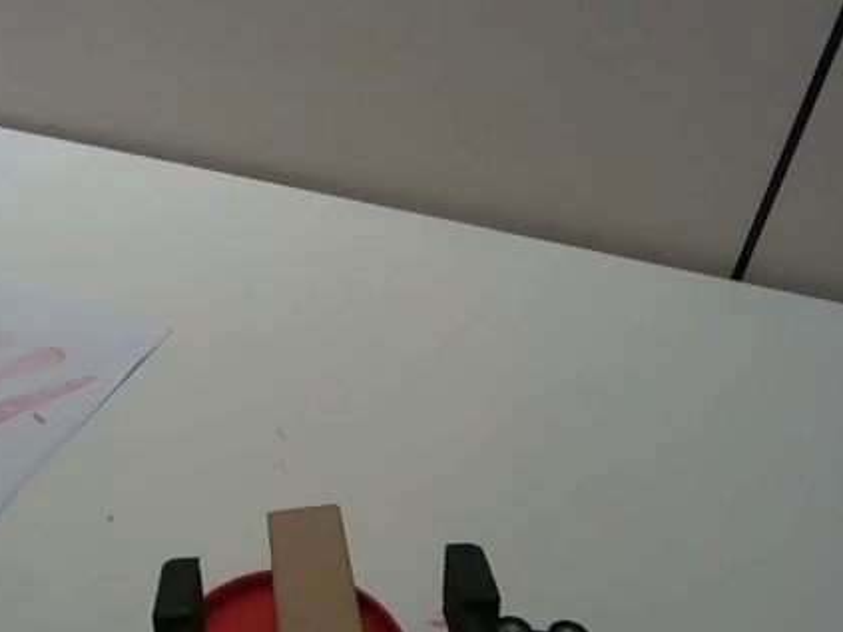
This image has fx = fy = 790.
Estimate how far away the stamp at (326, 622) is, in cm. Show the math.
Physical size ~ 1.6 cm
Endpoints: (278, 629), (359, 619)
Size in the image = sqrt((359 - 278)**2 + (629 - 619)**2) = 82 px
Depth = focal length * physical size / size in the image = 790 * 1.6 / 82 = 15.4 cm
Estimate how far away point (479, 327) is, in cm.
32.5
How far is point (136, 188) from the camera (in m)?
0.410
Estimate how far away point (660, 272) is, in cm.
35.7
